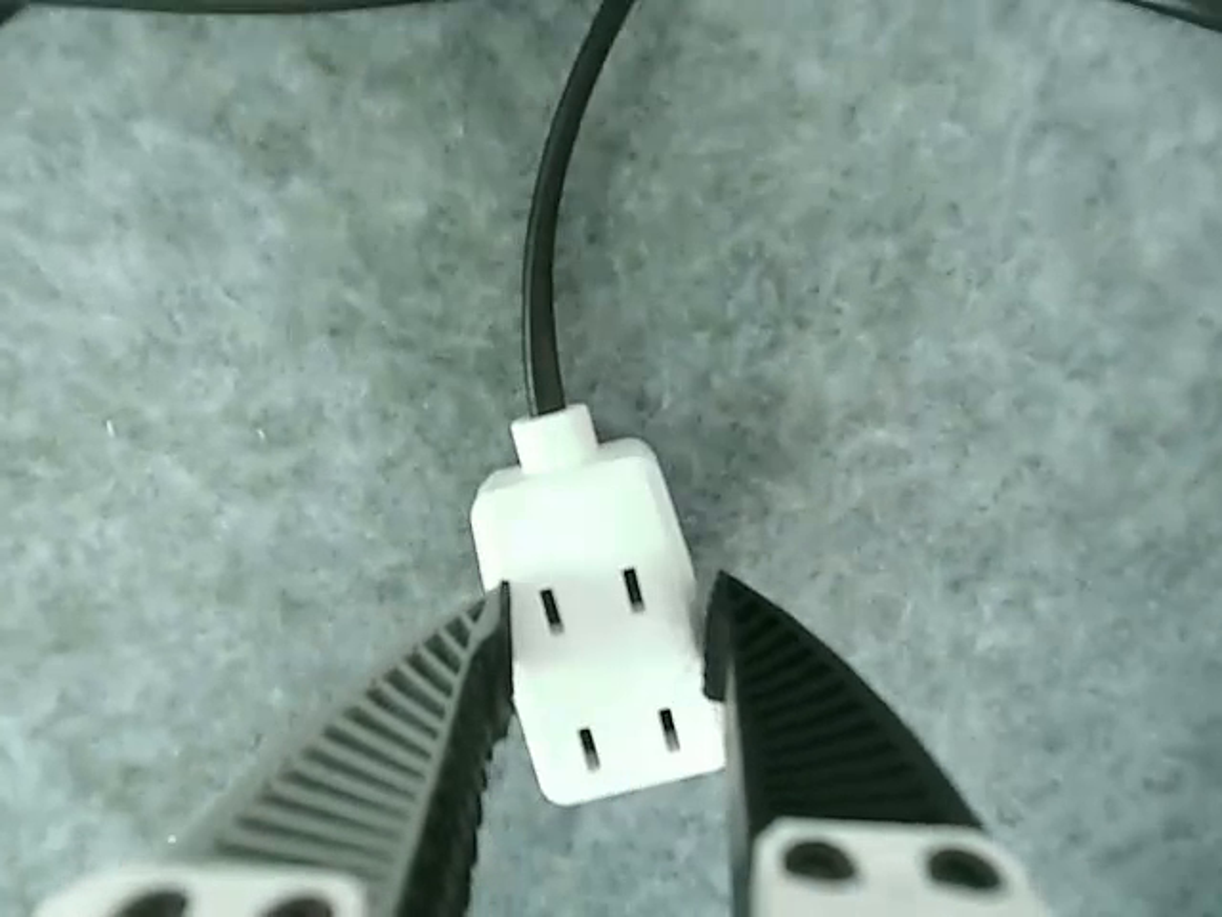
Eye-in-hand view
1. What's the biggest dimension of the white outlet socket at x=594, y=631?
About 53 millimeters.
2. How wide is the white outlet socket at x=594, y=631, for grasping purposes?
About 26 millimeters.
